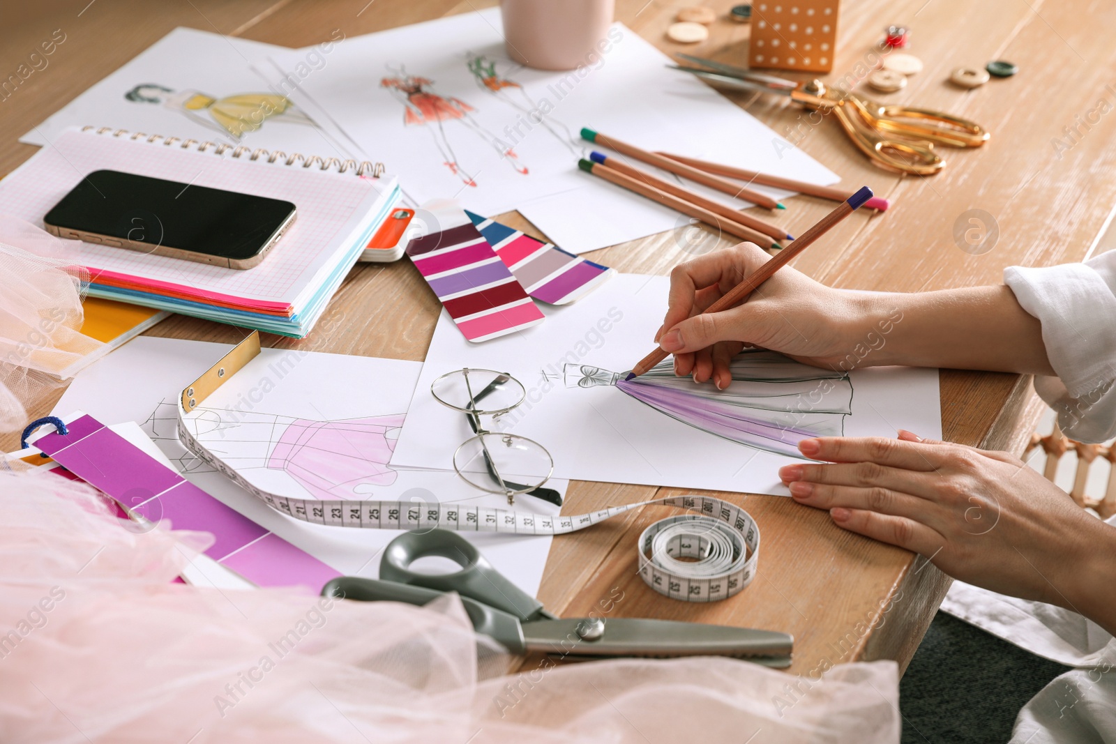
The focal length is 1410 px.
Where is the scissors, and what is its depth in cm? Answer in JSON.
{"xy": [539, 623], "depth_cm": 61.8}
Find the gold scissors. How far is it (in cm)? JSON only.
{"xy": [859, 117], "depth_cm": 97.1}
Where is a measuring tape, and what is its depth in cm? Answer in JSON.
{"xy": [660, 543], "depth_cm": 65.0}
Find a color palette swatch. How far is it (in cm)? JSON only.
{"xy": [180, 504], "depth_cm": 67.7}
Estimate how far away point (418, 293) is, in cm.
81.9
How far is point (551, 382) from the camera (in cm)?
75.4
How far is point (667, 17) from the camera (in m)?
1.11
